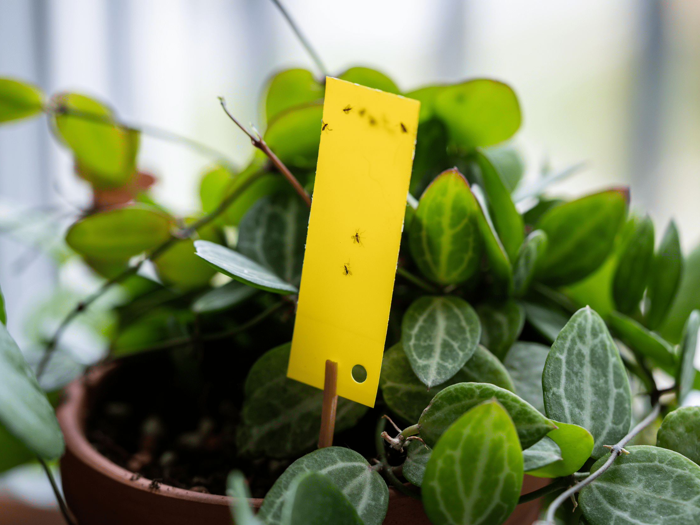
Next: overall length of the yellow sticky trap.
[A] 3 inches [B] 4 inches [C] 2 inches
A
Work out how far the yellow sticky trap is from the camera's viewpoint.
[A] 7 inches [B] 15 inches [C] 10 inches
A
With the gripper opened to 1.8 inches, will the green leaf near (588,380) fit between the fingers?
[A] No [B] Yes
B
